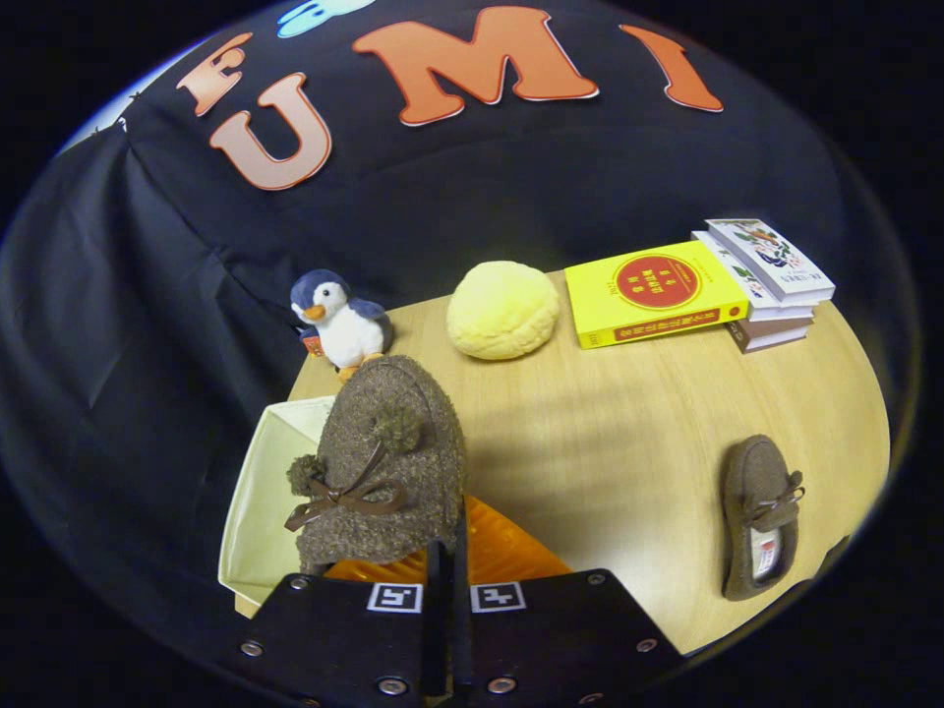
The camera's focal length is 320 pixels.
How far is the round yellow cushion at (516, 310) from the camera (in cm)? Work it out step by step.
Actual size ≈ 16.3 cm
Edges: (446, 310), (560, 310)
Size in pixels = 560 − 446 = 114 px
Depth = focal length × actual size ÷ size in pixels = 320 × 16.3 ÷ 114 = 45.8 cm
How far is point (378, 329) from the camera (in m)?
0.575
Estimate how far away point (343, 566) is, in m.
0.081
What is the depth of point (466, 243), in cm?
64.7
